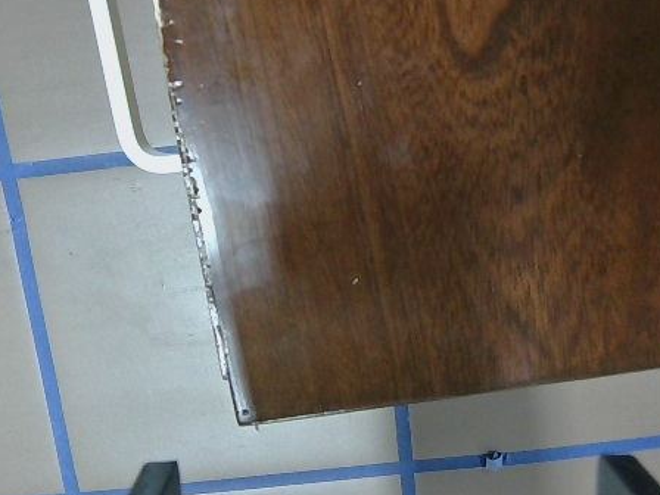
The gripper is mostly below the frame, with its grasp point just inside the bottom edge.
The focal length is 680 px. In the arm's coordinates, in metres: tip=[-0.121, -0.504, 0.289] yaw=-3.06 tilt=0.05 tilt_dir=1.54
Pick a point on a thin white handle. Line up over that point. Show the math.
Thin white handle: at (131, 130)
Going straight down, the gripper lands at: (368, 351)
Offset right in the image ~ -0.095 m
Offset up in the image ~ 0.079 m
Image right, in the arm's axes = (cos(yaw), sin(yaw)) = (cos(-3.06), sin(-3.06)) = (-0.997, -0.082)
Image up, in the arm's axes = (-sin(yaw), cos(yaw)) = (0.082, -0.997)
Move = offset right * image right + offset up * image up = -0.095 * (-0.997, -0.082) + 0.079 * (0.082, -0.997) = (0.101, -0.071) m
Goal = tip + move = (-0.121, -0.504) + (0.101, -0.071) = (-0.020, -0.575) m
Length of the move = sqrt(0.101**2 + (-0.071)**2) = 0.123 m
Lined up already (within 0.02 m)? 0.123 >= 0.02, so no
